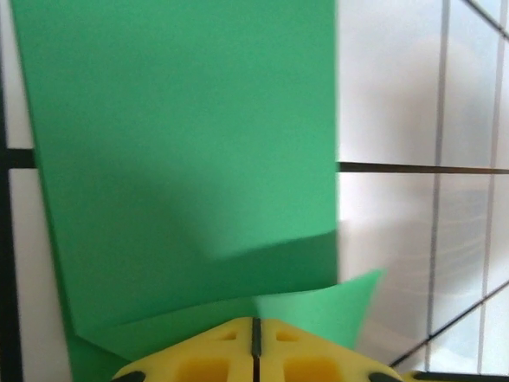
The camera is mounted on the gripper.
To point right at the green sheet at x=183, y=114, I need to shift 0.8 inches to the left and 2.2 inches up.
From the viewpoint of this photo, the green sheet at x=183, y=114 is 3.5 inches away.
